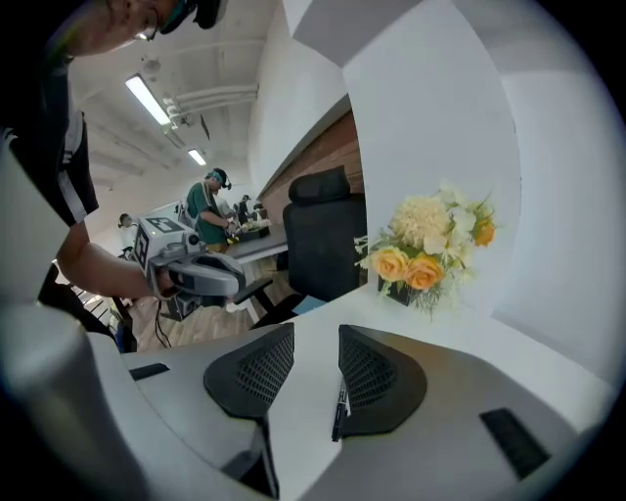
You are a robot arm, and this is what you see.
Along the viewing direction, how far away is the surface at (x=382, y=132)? 306 millimeters
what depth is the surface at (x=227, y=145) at 3088 millimeters
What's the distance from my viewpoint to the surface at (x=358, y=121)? 360 millimeters
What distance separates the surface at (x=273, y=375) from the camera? 74 millimeters
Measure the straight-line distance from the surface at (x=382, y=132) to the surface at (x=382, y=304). 436 millimeters
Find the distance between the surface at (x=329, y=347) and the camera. 235 millimeters
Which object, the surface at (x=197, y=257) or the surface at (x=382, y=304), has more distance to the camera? the surface at (x=382, y=304)
